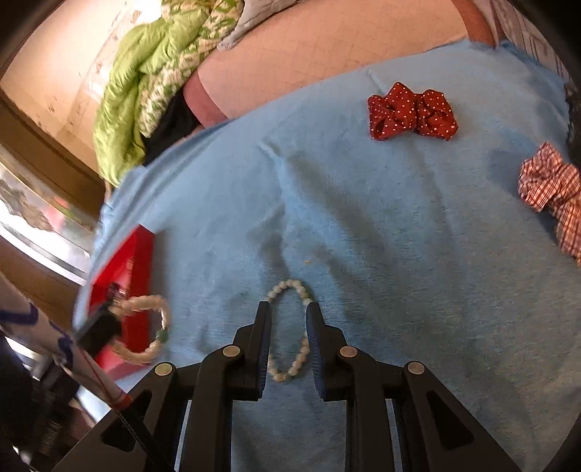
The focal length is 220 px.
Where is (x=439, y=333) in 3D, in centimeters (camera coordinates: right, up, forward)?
(8.7, -4.7, 9.9)

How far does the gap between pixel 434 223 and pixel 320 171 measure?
0.390 feet

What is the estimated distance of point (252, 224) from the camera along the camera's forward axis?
0.720ft

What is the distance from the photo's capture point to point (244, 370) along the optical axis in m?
0.07

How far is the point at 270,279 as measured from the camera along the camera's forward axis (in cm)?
17.9

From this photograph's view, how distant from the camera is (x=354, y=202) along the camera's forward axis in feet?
0.56

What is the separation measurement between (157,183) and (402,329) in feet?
1.86

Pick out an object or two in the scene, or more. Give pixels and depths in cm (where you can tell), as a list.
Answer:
- blue cloth [399,236]: 13.9 cm
- red dotted fabric bow [412,111]: 14.2 cm
- red box [127,269]
- red checked bow [552,196]

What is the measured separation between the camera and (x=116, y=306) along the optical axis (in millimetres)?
111

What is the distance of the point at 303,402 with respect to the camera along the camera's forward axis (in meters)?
0.12

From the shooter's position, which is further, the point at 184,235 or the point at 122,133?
the point at 122,133

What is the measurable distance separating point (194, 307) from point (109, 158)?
2.239ft

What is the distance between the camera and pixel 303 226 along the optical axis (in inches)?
7.32

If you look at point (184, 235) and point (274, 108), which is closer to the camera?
point (184, 235)

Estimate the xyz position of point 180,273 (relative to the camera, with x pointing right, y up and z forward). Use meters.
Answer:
(-0.129, -0.028, 0.249)

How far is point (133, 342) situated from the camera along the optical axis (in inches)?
7.95

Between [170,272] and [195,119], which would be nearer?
[170,272]

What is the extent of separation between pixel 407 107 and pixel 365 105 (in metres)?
0.10
